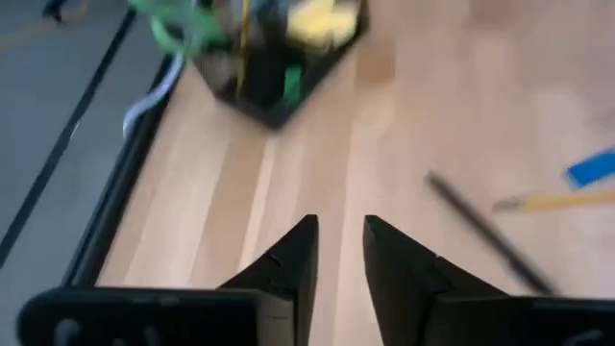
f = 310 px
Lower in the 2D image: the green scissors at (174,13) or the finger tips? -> the finger tips
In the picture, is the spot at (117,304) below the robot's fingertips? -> yes
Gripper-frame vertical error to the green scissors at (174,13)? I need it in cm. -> 9.8 centimetres up
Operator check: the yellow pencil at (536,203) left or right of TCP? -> right
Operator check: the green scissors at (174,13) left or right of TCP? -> left
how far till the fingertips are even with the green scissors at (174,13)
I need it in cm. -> 21.7 centimetres
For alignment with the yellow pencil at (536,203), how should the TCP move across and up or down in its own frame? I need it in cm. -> 19.7 centimetres right, then 6.5 centimetres down
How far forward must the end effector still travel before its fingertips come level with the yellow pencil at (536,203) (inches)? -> 6.4 inches
